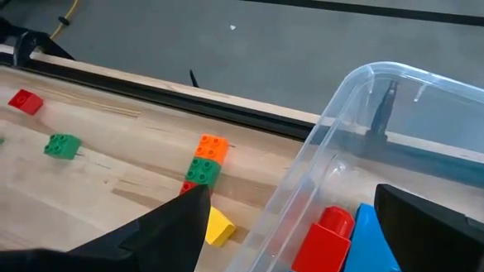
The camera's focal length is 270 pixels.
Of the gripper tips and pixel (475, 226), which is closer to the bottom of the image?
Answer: pixel (475, 226)
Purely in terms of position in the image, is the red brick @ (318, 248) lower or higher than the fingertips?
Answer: lower
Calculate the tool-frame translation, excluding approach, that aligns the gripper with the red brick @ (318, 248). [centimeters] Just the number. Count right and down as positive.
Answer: [2.6, 8.3]
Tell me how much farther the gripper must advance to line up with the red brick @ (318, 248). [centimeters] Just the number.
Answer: 6.4
